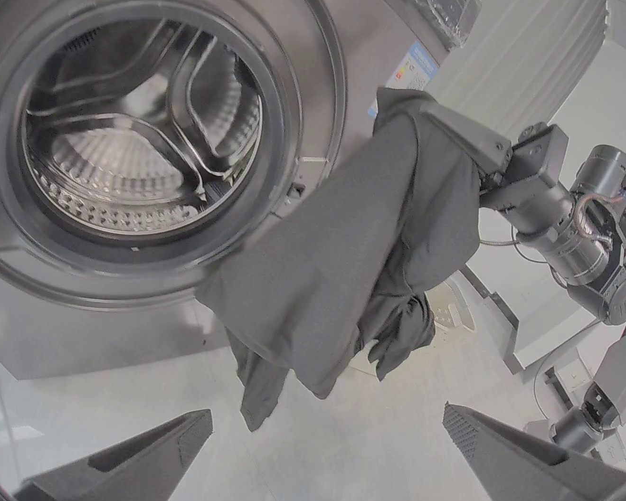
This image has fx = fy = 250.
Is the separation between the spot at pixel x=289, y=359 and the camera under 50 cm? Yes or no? yes
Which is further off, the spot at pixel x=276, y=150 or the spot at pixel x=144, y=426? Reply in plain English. The spot at pixel x=144, y=426 is the farther one.
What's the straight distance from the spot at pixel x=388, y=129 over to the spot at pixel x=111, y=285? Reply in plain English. Just about 37.9 cm.
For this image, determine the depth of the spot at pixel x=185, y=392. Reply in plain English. Looks like 45.8 cm.
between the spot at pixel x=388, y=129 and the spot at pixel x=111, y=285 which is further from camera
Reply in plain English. The spot at pixel x=111, y=285 is further away.
